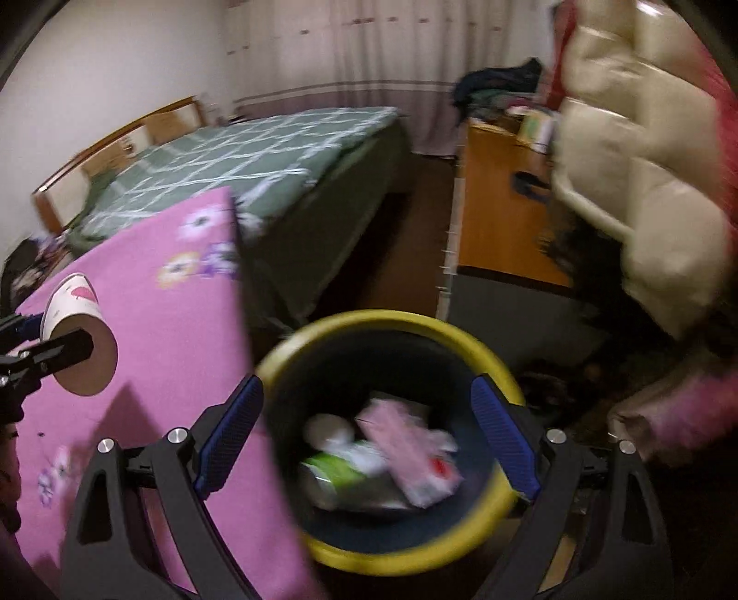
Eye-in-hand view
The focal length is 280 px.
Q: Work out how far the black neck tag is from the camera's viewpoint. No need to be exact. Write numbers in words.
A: Not found
Q: Can you see an orange wooden desk?
A: Yes
